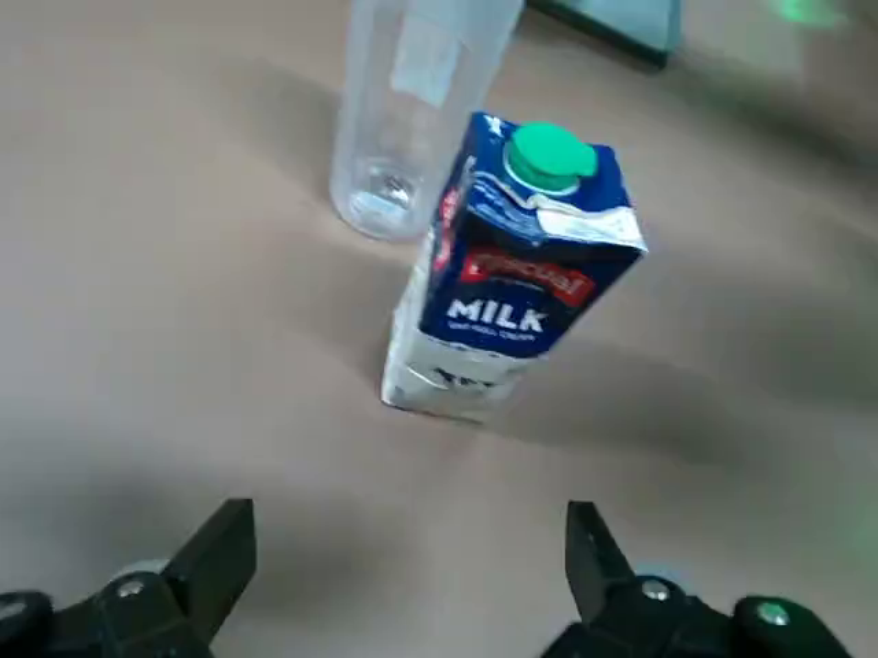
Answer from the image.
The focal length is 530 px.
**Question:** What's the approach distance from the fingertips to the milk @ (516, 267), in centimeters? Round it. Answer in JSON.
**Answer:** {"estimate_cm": 7}

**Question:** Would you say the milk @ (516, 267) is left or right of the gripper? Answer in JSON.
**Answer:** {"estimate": "right"}

